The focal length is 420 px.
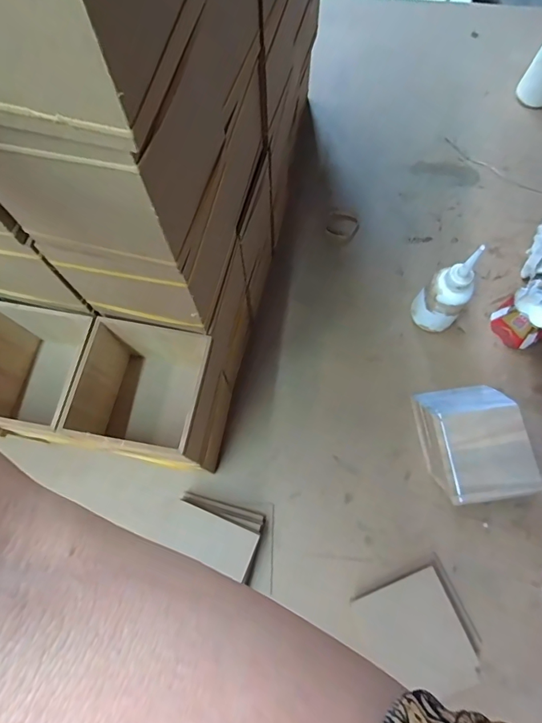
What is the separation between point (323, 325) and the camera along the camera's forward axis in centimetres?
62.1

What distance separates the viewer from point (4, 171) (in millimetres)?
228

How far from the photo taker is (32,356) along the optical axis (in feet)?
1.61

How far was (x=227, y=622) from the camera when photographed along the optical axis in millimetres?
93

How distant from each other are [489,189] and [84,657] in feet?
2.64

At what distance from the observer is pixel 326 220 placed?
2.215 feet

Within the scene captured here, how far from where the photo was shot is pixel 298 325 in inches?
24.41

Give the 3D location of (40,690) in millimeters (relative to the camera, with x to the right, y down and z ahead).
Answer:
(-38, 54, 69)

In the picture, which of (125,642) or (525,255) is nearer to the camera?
(125,642)

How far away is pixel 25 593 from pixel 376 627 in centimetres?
49.2

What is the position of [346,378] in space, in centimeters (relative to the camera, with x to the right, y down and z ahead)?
(10.9, 2.4, 60.2)

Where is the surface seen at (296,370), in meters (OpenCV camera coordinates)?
(0.038, 0.014, 0.605)

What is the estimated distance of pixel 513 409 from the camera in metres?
0.52

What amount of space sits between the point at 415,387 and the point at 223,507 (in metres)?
0.31

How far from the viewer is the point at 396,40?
76.1cm

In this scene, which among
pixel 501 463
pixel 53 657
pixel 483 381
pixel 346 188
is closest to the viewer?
pixel 53 657

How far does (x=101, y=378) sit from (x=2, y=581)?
13.99 inches

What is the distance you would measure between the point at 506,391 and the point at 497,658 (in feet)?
1.06

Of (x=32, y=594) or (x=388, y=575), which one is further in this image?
(x=388, y=575)

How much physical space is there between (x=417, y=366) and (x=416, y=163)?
14.71 inches

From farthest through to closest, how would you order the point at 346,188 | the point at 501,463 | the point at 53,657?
the point at 346,188
the point at 501,463
the point at 53,657

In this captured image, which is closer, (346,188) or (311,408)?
(311,408)

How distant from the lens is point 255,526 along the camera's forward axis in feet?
1.65
